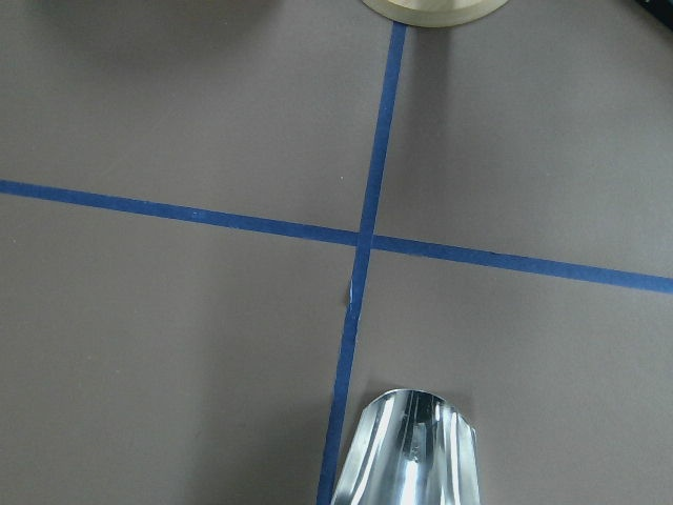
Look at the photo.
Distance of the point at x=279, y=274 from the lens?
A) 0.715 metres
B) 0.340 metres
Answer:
B
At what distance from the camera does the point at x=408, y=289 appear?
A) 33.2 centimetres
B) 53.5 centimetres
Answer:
A
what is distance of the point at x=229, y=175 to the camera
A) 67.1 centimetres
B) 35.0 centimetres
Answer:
B
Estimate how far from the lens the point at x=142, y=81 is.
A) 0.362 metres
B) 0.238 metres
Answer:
A
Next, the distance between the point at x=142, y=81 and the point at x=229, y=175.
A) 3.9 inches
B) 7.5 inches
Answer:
A
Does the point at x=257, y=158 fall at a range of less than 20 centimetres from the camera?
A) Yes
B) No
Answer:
B
